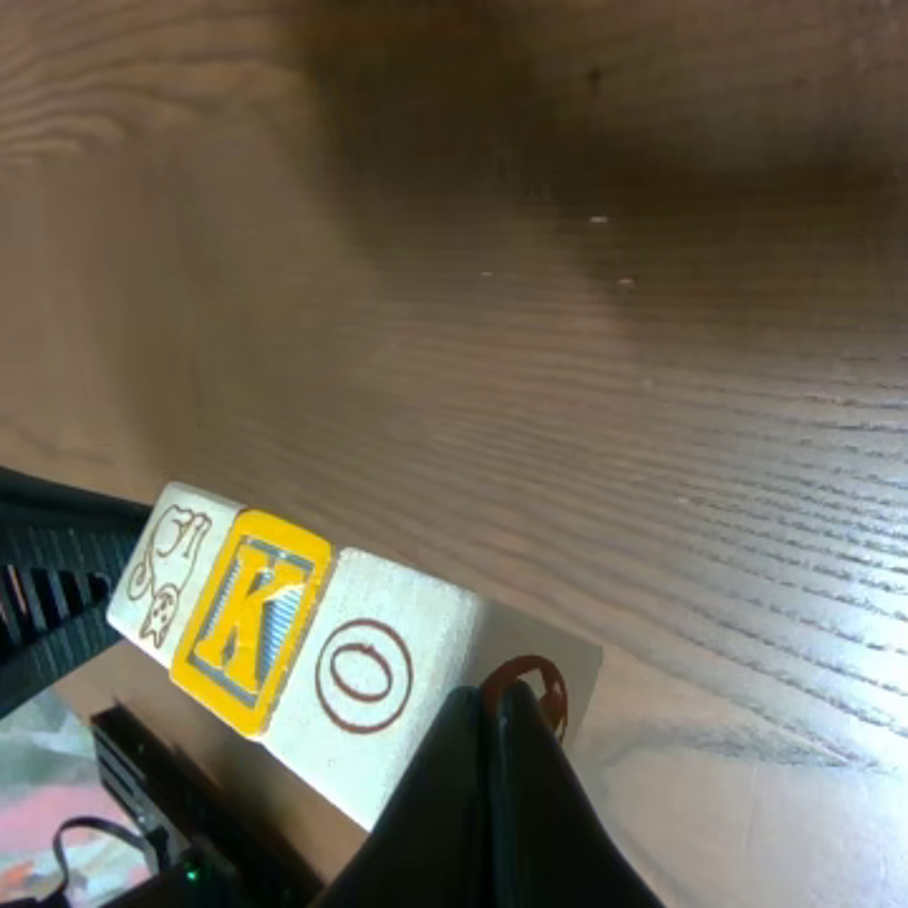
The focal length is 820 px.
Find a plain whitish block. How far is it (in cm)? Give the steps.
Pixel: (192, 515)
Opposite edges: (134, 642), (205, 492)
Size in the image = √((205 - 134)² + (642 - 492)²) = 166 px
True size ≈ 3.0 cm
Depth = focal length × true size / size in the image = 820 × 3.0 / 166 = 14.8 cm
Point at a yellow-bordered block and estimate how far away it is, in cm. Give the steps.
Pixel: (261, 593)
Opposite edges: (212, 709), (290, 526)
Size in the image = √((290 - 212)² + (709 - 526)²) = 199 px
True size ≈ 3.1 cm
Depth = focal length × true size / size in the image = 820 × 3.1 / 199 = 12.8 cm
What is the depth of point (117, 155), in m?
0.436
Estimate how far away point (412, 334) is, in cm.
28.2
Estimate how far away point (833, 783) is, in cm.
19.7
